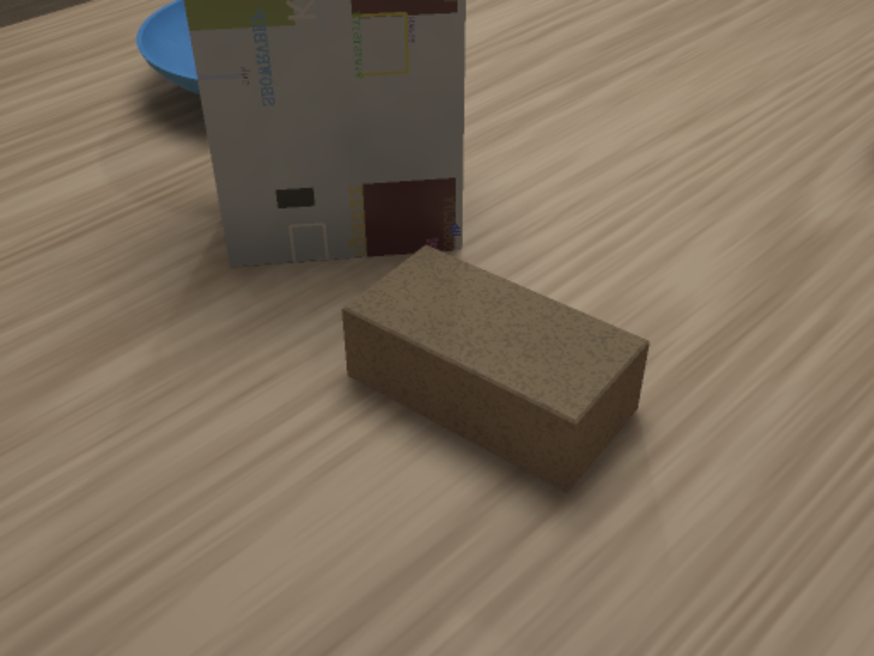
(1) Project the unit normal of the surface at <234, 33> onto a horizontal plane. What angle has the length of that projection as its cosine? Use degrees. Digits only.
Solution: 0
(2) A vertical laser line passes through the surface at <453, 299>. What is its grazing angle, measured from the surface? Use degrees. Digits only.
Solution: 90
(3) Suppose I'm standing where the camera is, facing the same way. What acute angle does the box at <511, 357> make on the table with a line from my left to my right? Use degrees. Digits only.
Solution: 37
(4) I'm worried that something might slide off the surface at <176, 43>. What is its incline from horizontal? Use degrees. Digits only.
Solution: 40
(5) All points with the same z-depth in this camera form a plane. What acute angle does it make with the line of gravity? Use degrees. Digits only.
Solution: 40
